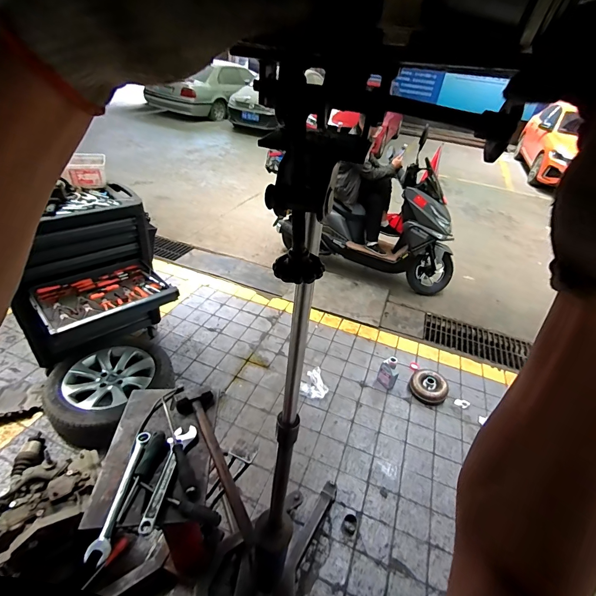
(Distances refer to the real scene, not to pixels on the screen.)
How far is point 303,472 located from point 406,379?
0.901m

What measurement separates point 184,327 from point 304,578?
1663mm

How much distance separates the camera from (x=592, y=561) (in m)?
0.220

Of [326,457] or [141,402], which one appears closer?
[141,402]

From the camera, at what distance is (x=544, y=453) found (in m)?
0.217

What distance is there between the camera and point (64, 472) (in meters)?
1.275

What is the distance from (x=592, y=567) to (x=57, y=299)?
192.2 cm

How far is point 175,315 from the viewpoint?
2556 mm

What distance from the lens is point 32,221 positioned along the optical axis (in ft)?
0.705

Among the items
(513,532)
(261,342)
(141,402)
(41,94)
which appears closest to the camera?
(41,94)

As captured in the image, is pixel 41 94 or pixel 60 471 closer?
pixel 41 94

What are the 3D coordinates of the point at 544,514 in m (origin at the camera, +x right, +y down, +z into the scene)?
(0.160, 0.140, 0.220)

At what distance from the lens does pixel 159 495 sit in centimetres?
72.3

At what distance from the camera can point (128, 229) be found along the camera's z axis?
5.935ft

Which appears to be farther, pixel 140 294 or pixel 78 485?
pixel 140 294

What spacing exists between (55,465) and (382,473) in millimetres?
1422

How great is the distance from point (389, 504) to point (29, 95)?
1.849 meters

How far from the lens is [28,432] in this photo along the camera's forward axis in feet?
5.511

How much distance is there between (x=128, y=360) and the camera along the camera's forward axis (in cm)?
189.9

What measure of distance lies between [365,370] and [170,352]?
131.0 cm

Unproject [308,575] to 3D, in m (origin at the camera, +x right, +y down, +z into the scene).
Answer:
(0.042, 1.095, 1.338)

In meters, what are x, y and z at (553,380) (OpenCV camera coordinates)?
(0.153, 0.049, 0.202)

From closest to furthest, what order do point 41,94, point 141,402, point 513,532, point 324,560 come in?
point 41,94, point 513,532, point 141,402, point 324,560
